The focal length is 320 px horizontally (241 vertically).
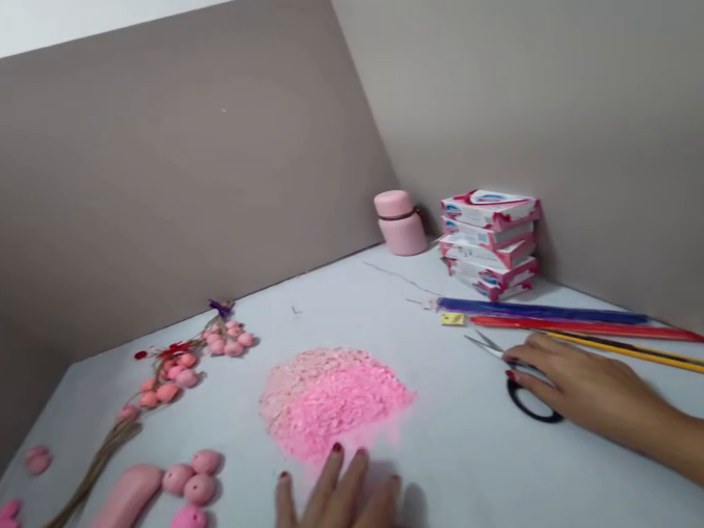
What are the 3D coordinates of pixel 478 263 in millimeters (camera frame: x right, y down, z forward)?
(172, -6, 482)

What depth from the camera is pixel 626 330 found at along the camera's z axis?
16.68 inches

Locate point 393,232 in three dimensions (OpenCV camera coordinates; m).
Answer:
(0.079, -0.085, 0.641)

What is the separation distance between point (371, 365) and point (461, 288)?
0.703 feet

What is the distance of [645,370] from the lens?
379 mm

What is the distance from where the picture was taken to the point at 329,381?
413 millimetres

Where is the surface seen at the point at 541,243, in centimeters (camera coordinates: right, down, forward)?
(24.4, -4.1, 46.1)

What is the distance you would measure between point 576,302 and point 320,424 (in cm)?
37.0

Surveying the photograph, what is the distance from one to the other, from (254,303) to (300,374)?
256 millimetres

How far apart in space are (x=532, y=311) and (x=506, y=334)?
2.50 inches

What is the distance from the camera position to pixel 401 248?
26.09 inches

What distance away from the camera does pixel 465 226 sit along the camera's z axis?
1.516 feet

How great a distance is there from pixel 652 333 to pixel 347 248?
1.566 ft

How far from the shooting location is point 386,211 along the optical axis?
61.8 cm

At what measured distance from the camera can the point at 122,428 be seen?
17.20 inches

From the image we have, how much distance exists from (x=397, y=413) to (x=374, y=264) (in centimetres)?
35.2

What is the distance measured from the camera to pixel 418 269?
62.5 cm

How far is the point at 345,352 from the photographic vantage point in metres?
0.466
